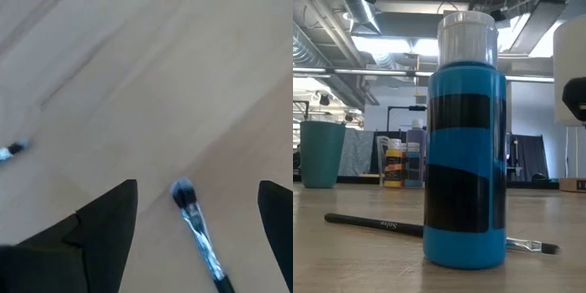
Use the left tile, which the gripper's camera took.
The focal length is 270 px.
[request] Quick check: fingertips to the brush at pixel 197,226, along the approach axis, how far?
[reply] 0.5 in.
[request] Check the wrist cam and decide if the hand goes up or down to aim at the brush at pixel 197,226.
[reply] Down.
